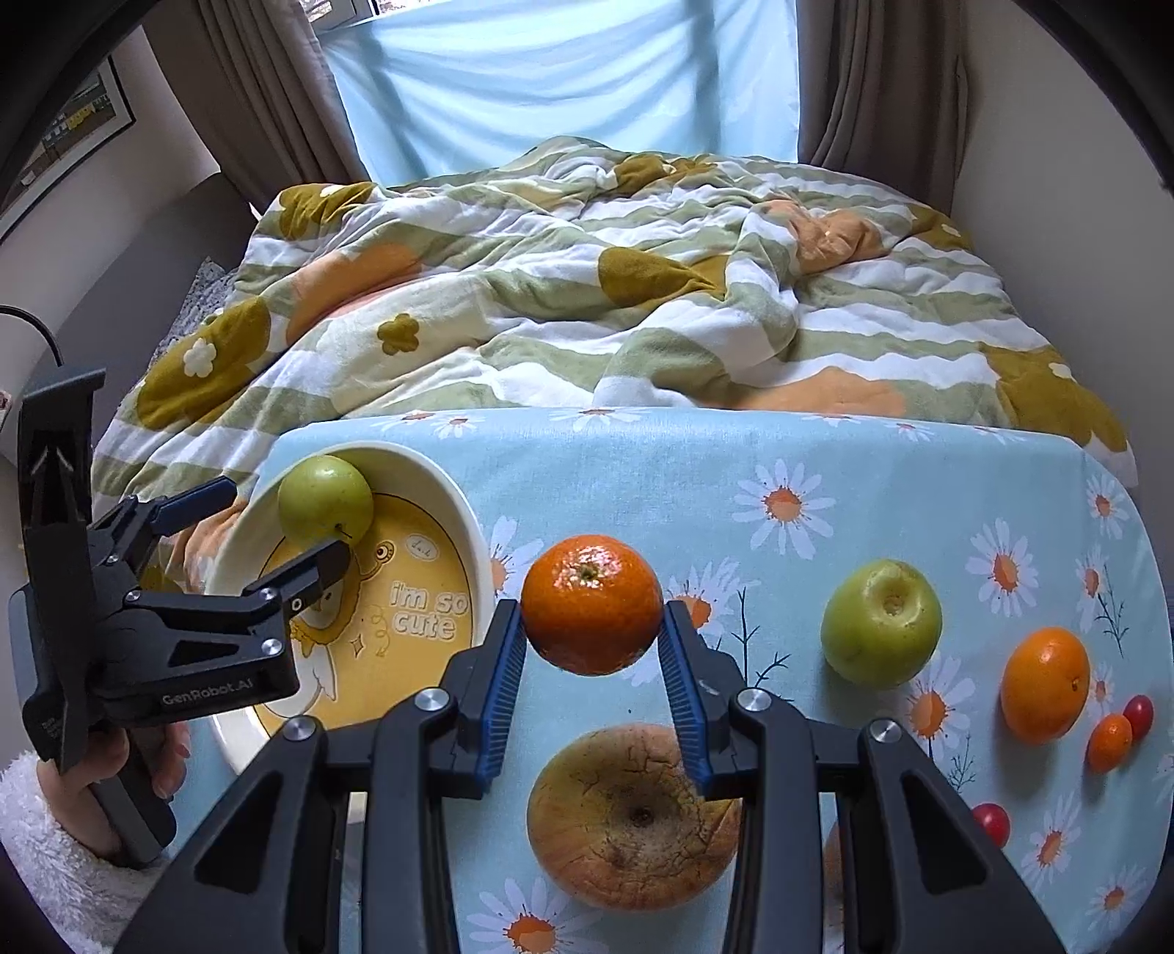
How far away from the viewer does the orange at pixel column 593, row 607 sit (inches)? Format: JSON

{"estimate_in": 4.0}

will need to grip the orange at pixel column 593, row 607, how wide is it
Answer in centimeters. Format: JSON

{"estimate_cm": 3.6}

